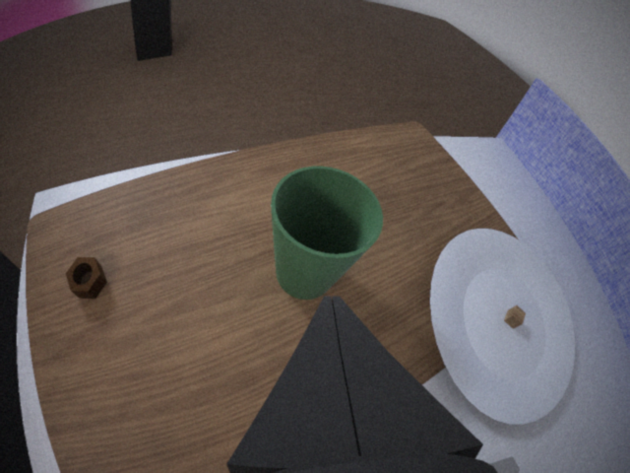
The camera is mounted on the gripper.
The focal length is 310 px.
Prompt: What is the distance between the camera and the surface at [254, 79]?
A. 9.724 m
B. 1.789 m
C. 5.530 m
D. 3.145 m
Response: B

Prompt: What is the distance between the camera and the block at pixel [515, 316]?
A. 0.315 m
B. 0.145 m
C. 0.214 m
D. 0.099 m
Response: A

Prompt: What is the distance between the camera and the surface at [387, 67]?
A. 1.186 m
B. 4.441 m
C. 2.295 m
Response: C

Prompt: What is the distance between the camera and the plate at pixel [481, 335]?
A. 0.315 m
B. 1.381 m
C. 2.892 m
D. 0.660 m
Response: A

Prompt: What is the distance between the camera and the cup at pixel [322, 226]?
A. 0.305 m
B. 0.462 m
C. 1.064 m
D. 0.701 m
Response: A

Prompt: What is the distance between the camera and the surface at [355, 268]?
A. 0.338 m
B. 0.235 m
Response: A

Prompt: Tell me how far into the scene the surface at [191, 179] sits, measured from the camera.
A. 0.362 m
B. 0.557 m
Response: A

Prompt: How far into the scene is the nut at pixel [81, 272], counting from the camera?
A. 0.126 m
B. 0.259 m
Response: B

